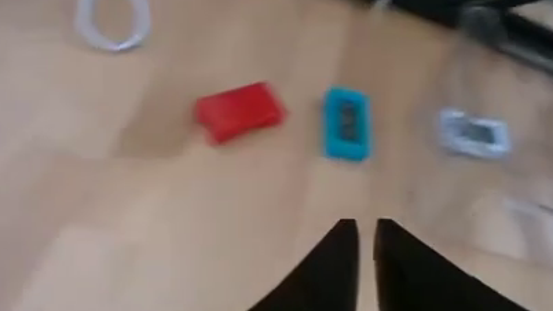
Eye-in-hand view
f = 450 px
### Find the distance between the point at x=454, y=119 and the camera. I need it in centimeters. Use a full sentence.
Measured from the camera, the point at x=454, y=119 is 42.0 centimeters away.

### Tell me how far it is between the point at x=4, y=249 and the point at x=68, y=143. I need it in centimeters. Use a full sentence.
Going straight from the point at x=4, y=249 to the point at x=68, y=143 covers 7.7 centimeters.

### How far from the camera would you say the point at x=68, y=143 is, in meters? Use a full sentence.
From the lens, the point at x=68, y=143 is about 0.308 meters away.

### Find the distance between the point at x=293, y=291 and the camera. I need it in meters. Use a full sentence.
In camera coordinates, the point at x=293, y=291 has a depth of 0.068 meters.

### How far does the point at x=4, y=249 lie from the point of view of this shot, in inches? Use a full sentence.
In this image, the depth of the point at x=4, y=249 is roughly 10.3 inches.

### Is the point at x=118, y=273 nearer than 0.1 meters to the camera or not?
No

